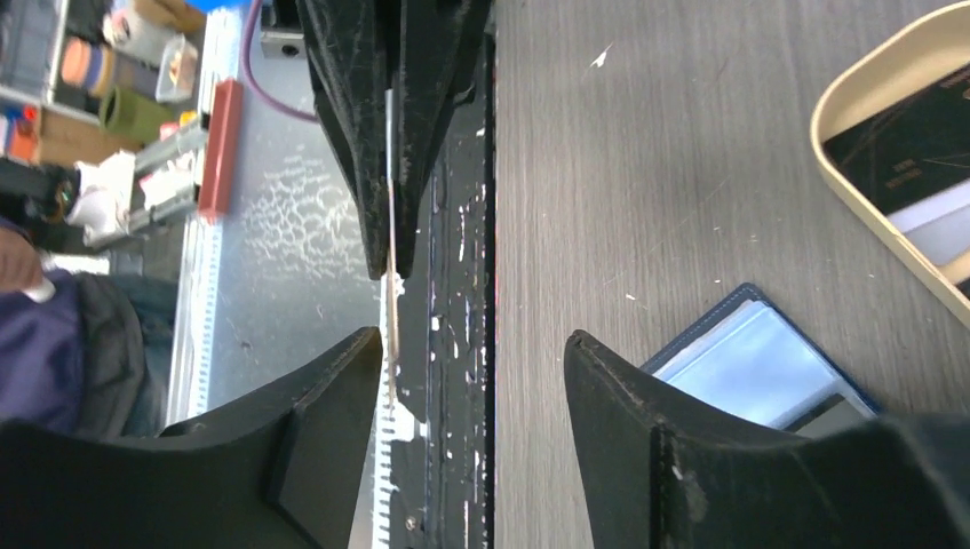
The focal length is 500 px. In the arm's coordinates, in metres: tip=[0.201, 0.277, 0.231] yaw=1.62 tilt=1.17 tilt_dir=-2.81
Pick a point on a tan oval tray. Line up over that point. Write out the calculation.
Tan oval tray: pixel (928, 50)
Spot straight below the gripper: (658, 365)
Gap right in the picture ≈ 0.156 m
Gap up in the picture ≈ 0.153 m
Picture right, in the arm's axes = (cos(yaw), sin(yaw)) = (cos(1.62), sin(1.62)) = (-0.049, 0.999)
Picture up, in the arm's axes = (-sin(yaw), cos(yaw)) = (-0.999, -0.049)
Move = gap right * picture right + gap up * picture up = 0.156 * (-0.049, 0.999) + 0.153 * (-0.999, -0.049) = (-0.160, 0.148) m
Target = tip + move = (0.201, 0.277) + (-0.160, 0.148) = (0.041, 0.425) m
Distance to move = sqrt((-0.160)^2 + 0.148^2) = 0.218 m
Lined up to begin with (within 0.02 m)? 0.218 >= 0.02, so no
